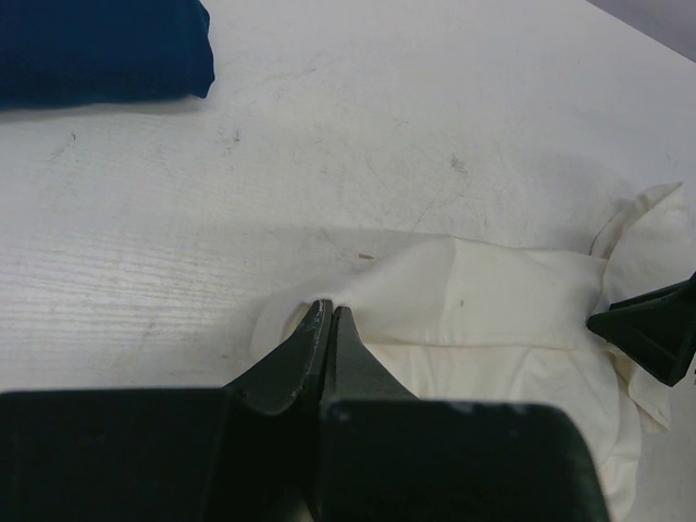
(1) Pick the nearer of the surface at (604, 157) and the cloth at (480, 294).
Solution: cloth at (480, 294)
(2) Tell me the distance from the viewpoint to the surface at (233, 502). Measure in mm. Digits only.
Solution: 39
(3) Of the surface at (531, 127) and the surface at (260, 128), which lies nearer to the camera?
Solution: surface at (260, 128)
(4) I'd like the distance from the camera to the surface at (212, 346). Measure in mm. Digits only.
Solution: 264
